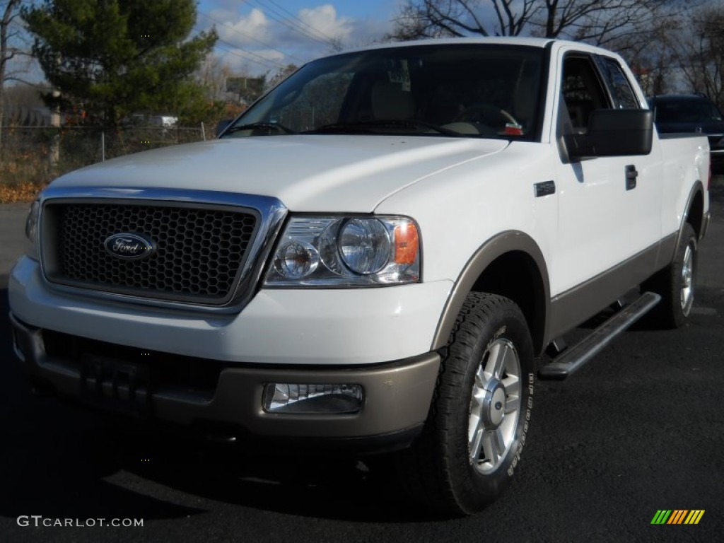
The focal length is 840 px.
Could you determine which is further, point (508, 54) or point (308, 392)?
point (508, 54)

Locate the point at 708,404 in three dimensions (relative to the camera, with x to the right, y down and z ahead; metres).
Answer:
(1.89, 0.73, 4.59)

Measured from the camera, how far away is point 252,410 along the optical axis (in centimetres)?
271

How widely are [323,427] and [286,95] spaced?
255 centimetres

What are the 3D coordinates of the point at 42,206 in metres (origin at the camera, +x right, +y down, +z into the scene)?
(-1.27, -0.26, 3.34)

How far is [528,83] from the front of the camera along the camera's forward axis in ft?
13.6

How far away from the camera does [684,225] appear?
6.11m

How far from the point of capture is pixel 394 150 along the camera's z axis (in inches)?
134

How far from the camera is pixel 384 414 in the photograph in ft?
8.87

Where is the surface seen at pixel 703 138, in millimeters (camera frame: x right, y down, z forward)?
(2695, -1051, 6605)

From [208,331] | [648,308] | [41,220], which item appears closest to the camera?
[208,331]

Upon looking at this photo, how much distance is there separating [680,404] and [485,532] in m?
1.97

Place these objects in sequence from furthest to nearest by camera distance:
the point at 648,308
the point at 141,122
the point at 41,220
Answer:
the point at 141,122 > the point at 648,308 > the point at 41,220

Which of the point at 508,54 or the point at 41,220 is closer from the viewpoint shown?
the point at 41,220

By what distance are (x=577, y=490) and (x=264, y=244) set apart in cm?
175

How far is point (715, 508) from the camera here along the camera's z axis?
3307 millimetres

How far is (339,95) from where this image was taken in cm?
474

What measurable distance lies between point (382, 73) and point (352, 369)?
8.01ft

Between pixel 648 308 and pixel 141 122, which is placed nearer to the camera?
pixel 648 308

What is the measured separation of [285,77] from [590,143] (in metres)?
2.07

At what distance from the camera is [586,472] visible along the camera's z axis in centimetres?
367

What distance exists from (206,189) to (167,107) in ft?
71.1

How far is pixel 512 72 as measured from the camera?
424 cm
